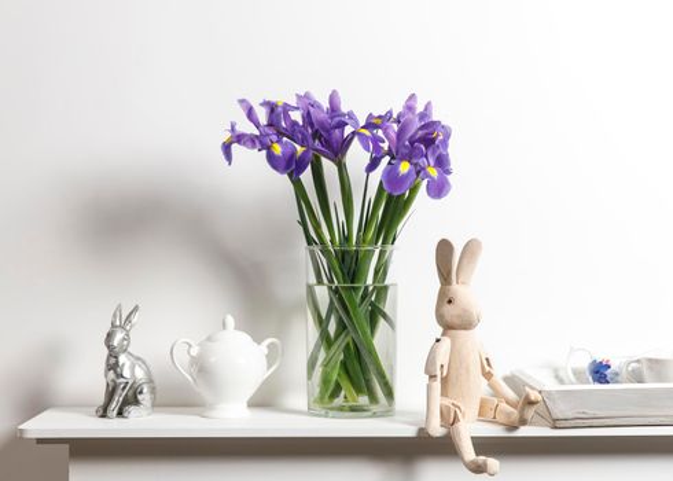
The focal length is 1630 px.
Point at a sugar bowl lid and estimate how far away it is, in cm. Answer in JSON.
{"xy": [228, 331], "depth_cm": 215.1}
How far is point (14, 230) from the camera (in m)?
2.252
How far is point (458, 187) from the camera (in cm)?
229.3
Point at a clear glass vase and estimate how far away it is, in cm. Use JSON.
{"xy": [350, 331], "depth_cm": 213.7}
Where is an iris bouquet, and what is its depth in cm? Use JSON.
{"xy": [350, 228], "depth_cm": 215.0}
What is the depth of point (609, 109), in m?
2.317
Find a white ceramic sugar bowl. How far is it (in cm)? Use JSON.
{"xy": [227, 368], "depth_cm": 211.4}
